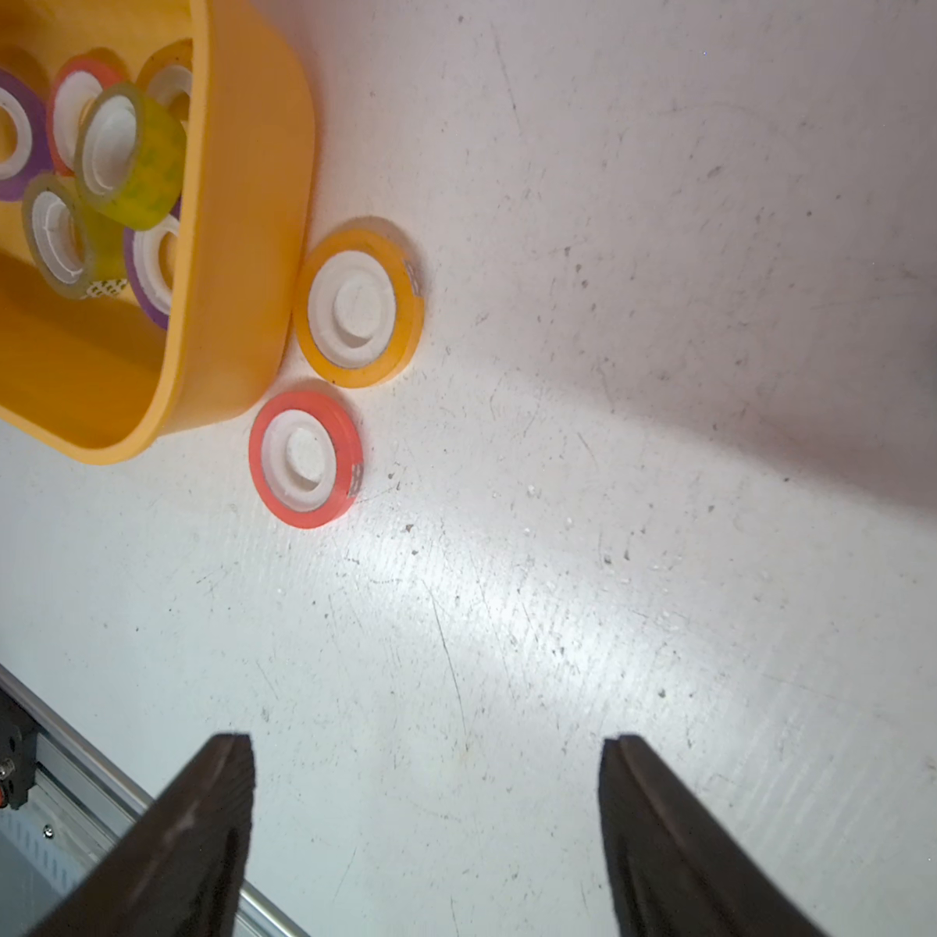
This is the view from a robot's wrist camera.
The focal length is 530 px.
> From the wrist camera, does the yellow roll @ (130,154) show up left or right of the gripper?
Left.
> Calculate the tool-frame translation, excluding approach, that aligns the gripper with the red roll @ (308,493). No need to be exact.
0.06 m left and 0.02 m down.
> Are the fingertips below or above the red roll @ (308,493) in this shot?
Below.
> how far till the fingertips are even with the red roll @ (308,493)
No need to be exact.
~0.13 m.
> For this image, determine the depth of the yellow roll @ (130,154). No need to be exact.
~0.21 m.
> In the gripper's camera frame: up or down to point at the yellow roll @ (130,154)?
Up.
